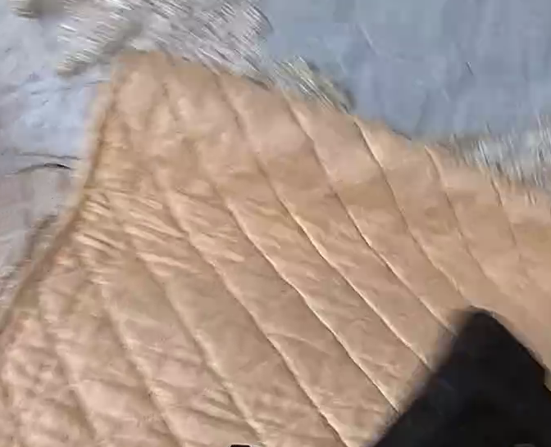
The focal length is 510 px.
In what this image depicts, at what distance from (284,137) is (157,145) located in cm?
6.9

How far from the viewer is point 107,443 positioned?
0.610ft

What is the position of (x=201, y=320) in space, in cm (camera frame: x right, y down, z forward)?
(-3.6, 4.5, 23.8)

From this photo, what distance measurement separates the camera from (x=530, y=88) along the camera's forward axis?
260mm

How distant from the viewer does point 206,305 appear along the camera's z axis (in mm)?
244

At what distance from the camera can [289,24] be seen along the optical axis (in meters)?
0.28

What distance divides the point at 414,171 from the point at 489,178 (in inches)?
1.92

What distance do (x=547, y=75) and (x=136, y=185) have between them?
0.24 m

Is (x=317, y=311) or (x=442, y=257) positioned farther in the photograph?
(x=442, y=257)

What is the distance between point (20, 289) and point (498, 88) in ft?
0.92

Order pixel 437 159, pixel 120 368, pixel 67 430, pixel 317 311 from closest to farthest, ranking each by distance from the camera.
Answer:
1. pixel 67 430
2. pixel 120 368
3. pixel 317 311
4. pixel 437 159

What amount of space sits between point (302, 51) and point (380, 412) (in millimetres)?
205

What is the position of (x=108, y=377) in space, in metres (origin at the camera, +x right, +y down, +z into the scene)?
(-0.076, 0.064, 0.209)

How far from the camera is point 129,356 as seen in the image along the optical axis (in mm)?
218

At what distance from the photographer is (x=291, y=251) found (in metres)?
0.28

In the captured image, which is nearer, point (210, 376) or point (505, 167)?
point (210, 376)

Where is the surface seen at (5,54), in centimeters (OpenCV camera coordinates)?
(-20.4, -13.3, 32.3)

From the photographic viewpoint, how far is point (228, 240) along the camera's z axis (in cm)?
27.9

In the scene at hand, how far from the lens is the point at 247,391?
0.698ft

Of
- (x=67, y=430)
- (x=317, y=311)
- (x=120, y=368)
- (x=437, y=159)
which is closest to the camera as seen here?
(x=67, y=430)

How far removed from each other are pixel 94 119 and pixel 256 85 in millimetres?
93

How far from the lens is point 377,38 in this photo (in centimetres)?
27.5

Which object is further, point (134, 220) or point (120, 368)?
point (134, 220)
